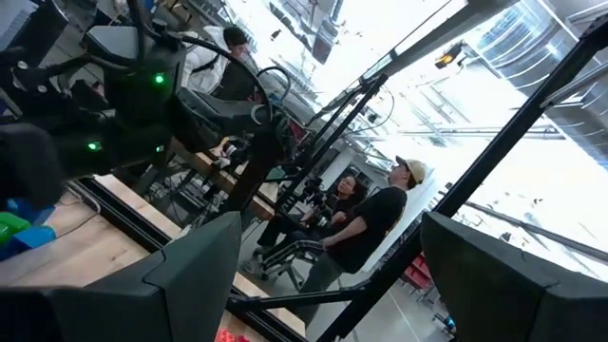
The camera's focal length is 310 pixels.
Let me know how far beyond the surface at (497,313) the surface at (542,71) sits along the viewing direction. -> 2.08 meters.
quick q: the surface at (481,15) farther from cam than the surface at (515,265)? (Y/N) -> Y.
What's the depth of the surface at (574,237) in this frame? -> 3.91 meters.
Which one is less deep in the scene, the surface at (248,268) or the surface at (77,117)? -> The surface at (77,117).
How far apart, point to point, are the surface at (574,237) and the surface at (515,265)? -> 5.19 meters.
